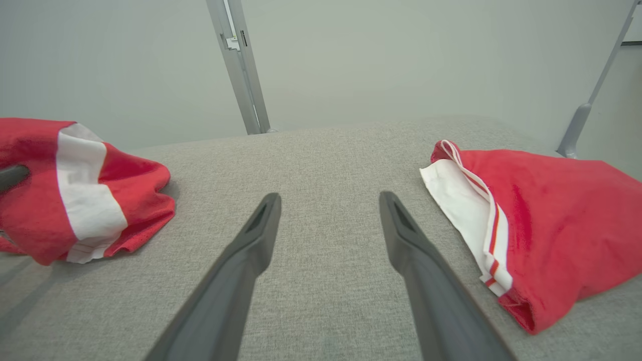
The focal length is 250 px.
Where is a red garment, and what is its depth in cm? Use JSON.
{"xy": [86, 211], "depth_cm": 20.0}
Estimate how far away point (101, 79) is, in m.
0.642
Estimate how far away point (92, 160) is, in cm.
21.7
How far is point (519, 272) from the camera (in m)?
0.157
